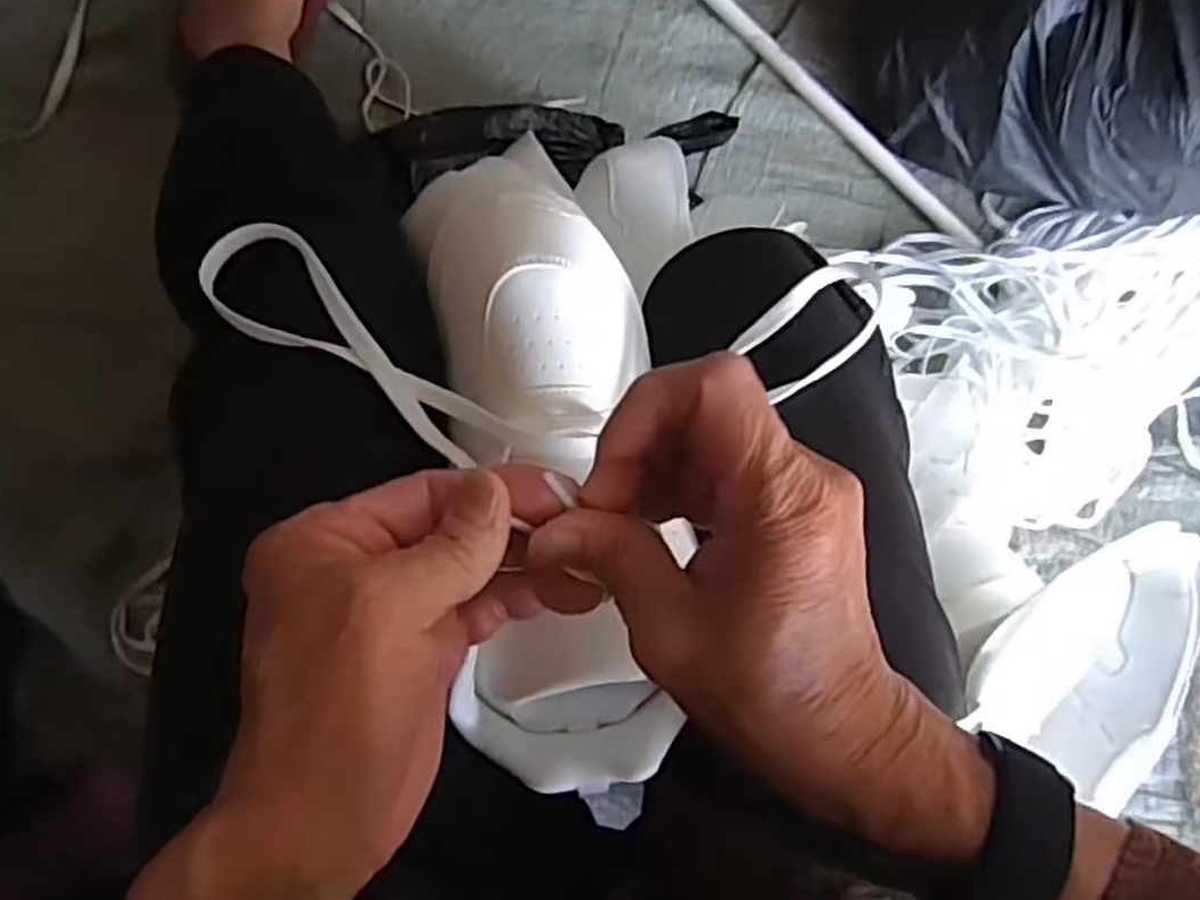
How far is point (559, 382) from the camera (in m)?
0.36
